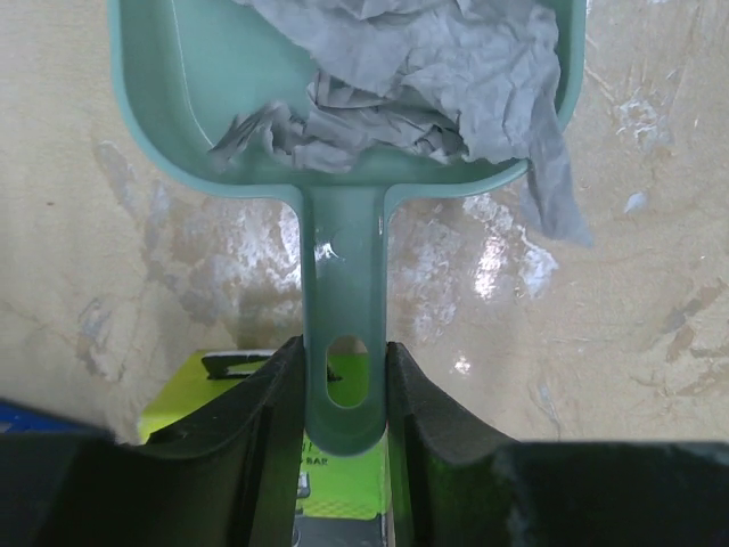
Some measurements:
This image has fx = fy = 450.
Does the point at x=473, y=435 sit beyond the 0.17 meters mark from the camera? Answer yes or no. No.
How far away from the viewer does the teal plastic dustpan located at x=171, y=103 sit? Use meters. It's roughly 0.150 meters from the lens.
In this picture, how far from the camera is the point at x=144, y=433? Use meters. I'd say 0.171 meters.
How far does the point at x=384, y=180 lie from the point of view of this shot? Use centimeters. 15.2 centimeters from the camera.
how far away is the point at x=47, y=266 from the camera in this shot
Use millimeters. I'd say 208 millimeters.
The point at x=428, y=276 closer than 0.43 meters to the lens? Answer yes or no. Yes.
